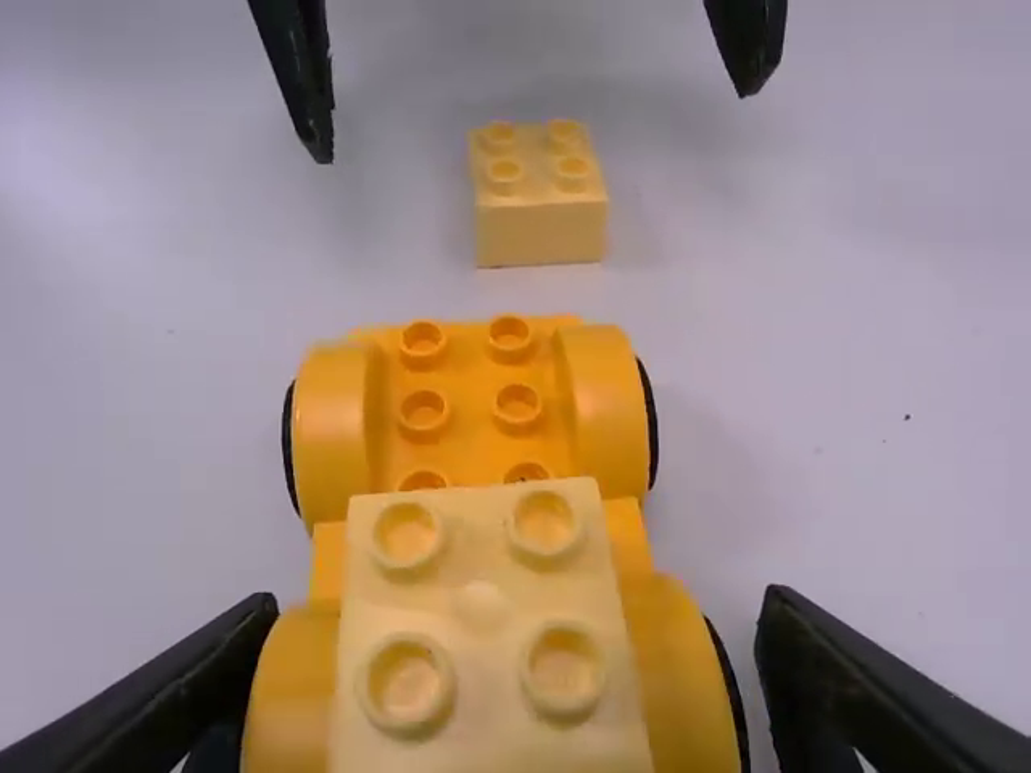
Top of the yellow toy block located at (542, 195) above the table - 23 mm
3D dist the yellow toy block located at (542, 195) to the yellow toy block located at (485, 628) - 111 mm
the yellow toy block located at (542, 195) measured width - 31 mm
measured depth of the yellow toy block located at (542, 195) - 151 mm
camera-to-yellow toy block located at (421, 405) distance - 109 mm
